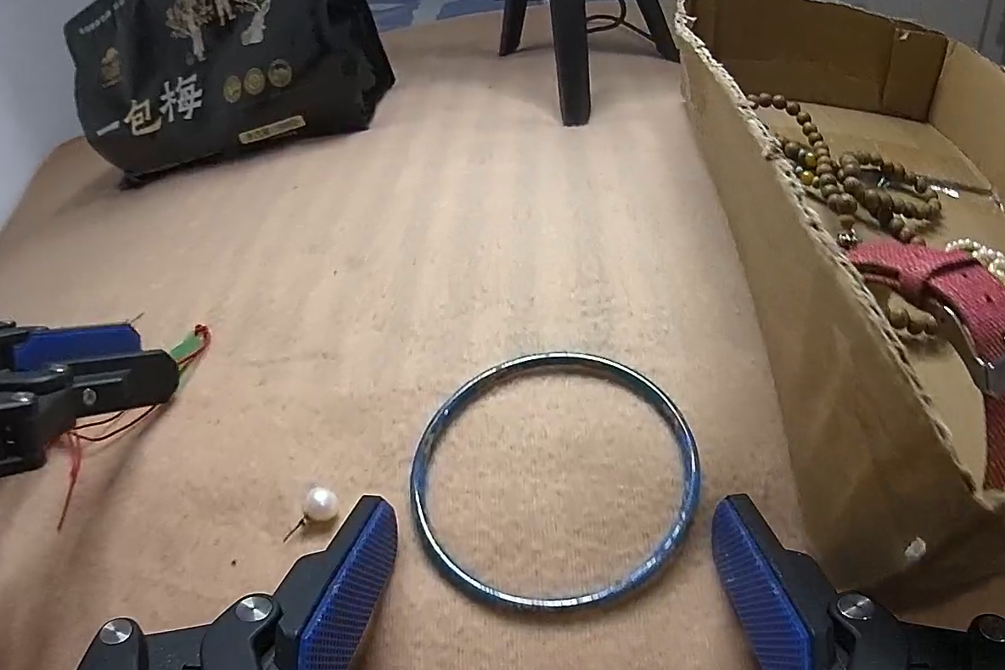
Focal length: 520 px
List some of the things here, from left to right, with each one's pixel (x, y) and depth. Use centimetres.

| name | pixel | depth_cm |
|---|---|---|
| pearl earring | [321, 503] | 12.2 |
| brown wooden bead bracelet | [901, 201] | 16.7 |

